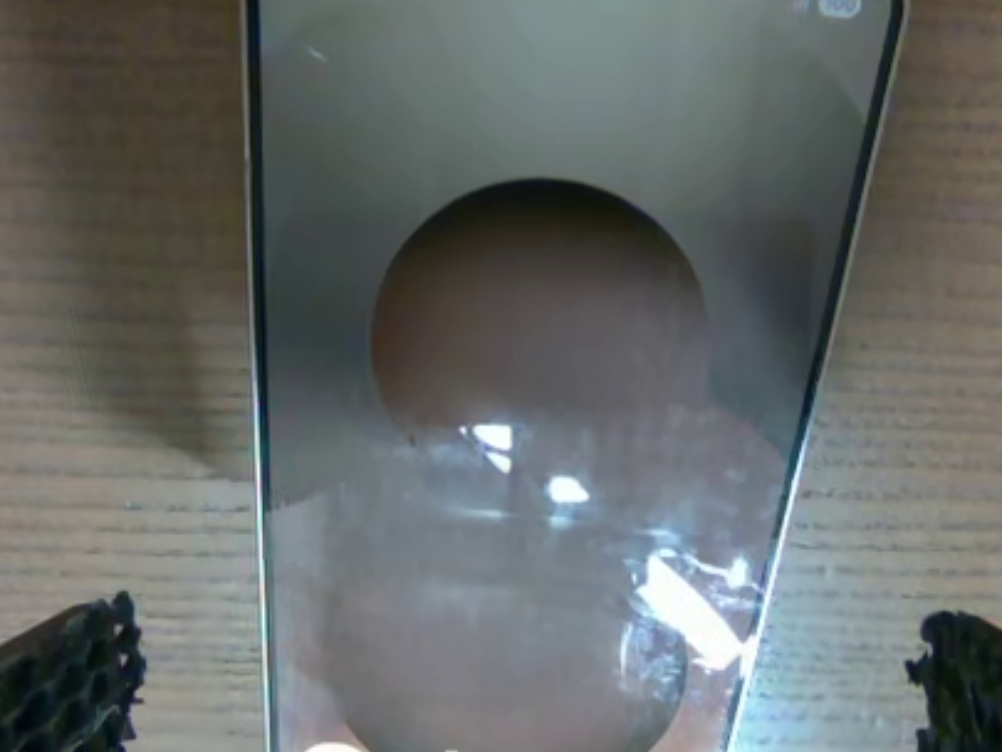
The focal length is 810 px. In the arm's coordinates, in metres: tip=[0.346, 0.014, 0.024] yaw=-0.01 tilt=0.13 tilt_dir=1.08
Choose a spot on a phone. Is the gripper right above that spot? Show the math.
Phone: pixel (567, 107)
Spot straight below the gripper: (530, 531)
Offset right in the image ≈ 0.004 m
Offset up in the image ≈ 0.062 m
Image right, in the arm's axes = (cos(yaw), sin(yaw)) = (cos(-0.01), sin(-0.01)) = (1.000, -0.010)
Image up, in the arm's axes = (-sin(yaw), cos(yaw)) = (0.010, 1.000)
Move = offset right × image right + offset up × image up = 0.004 × (1.000, -0.010) + 0.062 × (0.010, 1.000) = (0.005, 0.062) m
Goal = tip + move = (0.346, 0.014) + (0.005, 0.062) = (0.351, 0.076) m
Distance to move = √(0.005² + 0.062²) = 0.062 m
Lined up (within 0.02 m)? 0.062 ≥ 0.02, so no
